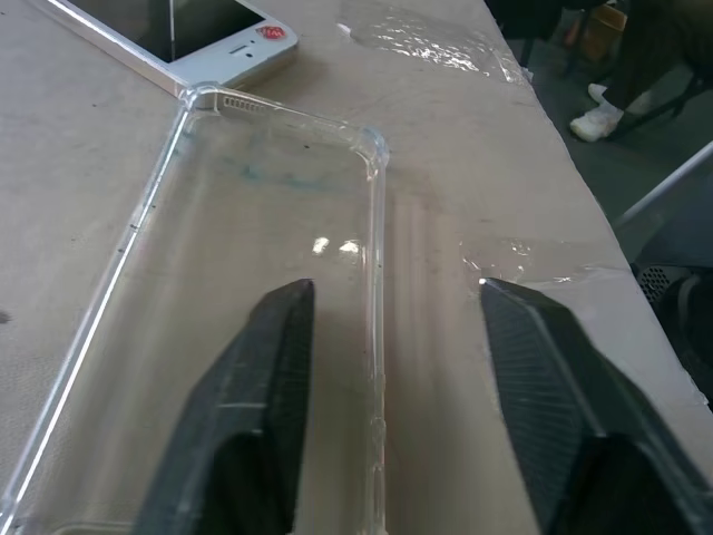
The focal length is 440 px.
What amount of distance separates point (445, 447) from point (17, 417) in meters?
0.086

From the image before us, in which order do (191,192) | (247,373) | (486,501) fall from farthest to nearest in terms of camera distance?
1. (191,192)
2. (486,501)
3. (247,373)

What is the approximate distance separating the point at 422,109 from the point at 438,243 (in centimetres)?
7.2

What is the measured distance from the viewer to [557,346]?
0.071m

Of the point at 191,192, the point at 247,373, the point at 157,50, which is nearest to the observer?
the point at 247,373

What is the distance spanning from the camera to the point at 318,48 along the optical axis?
0.187 meters

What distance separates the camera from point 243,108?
0.143 m

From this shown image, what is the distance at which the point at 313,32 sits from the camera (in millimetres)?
193

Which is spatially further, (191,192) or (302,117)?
(302,117)

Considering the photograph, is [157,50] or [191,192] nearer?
[191,192]

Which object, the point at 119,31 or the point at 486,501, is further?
the point at 119,31

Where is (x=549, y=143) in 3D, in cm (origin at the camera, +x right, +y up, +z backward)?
(8.8, 5.7, -19.8)

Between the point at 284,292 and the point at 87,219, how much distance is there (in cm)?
5.2

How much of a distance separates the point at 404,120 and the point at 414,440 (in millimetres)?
122

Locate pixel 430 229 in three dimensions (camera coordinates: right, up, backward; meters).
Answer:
(0.024, 0.013, -0.142)

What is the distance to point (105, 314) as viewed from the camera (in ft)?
0.309

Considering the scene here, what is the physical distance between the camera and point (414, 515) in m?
0.090

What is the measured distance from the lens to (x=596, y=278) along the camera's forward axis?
15.5 cm

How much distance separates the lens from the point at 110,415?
0.084 metres

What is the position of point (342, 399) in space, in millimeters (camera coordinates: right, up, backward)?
(-3, -29, -99)

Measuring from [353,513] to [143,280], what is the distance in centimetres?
6.9

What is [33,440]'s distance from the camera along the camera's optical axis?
7.8 centimetres

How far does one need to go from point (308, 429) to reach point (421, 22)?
0.221m
